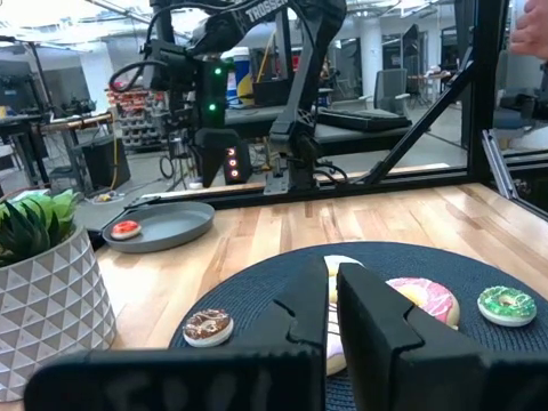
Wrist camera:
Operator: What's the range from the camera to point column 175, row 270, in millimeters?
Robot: about 556 millimeters
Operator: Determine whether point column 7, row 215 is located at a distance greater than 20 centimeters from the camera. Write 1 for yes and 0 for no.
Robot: 1
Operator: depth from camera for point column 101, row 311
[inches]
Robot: about 15.4 inches
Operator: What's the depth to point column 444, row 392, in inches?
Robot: about 1.7 inches
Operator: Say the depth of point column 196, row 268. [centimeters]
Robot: about 55.2 centimeters
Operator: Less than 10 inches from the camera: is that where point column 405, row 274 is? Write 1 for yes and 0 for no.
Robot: 0
